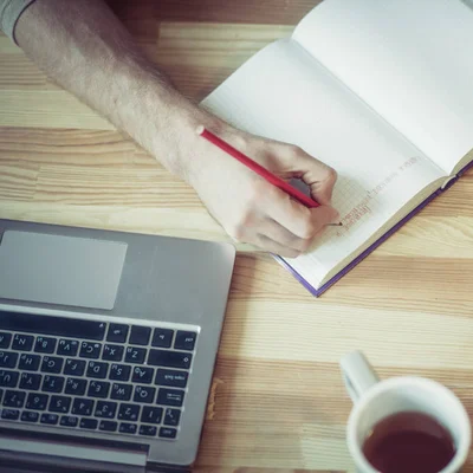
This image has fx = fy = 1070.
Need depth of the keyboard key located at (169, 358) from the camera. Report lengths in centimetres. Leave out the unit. 86.6
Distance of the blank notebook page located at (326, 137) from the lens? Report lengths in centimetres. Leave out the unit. 93.6
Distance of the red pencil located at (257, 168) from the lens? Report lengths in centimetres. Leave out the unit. 84.5
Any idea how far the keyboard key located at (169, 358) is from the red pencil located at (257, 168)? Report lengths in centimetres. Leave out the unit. 17.1
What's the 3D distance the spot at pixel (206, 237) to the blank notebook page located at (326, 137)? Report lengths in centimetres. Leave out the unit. 13.6
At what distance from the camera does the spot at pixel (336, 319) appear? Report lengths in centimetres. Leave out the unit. 89.6
